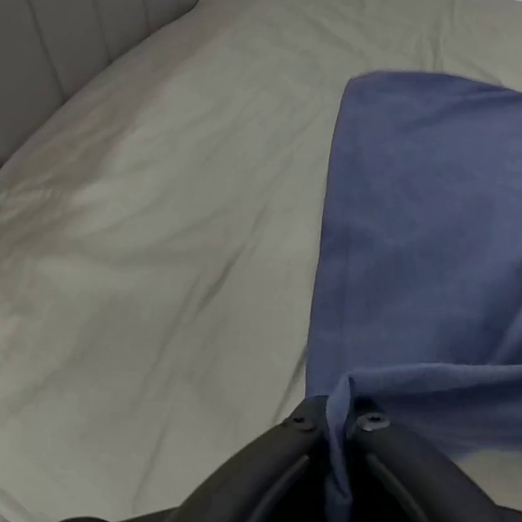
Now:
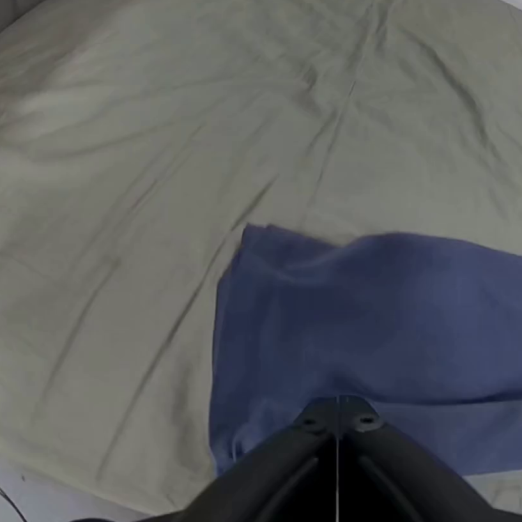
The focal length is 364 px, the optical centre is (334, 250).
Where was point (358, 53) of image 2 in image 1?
[419, 93]
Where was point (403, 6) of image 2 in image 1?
[452, 32]
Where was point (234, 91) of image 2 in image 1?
[297, 155]
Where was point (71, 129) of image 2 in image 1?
[131, 216]
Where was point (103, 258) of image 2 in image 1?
[179, 359]
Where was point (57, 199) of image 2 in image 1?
[124, 295]
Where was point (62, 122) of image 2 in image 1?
[121, 208]
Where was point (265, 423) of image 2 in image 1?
out of view
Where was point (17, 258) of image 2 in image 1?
[88, 360]
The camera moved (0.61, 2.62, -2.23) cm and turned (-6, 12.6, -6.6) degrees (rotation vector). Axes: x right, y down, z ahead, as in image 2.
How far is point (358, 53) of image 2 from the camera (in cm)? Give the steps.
Match in image 1: (419, 93)
Lens distortion: too large to triangulate
Estimated depth ~ 39.8 cm
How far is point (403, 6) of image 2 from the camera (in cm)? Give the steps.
Match in image 1: (452, 32)
Lens distortion: too large to triangulate
Estimated depth ~ 54.4 cm
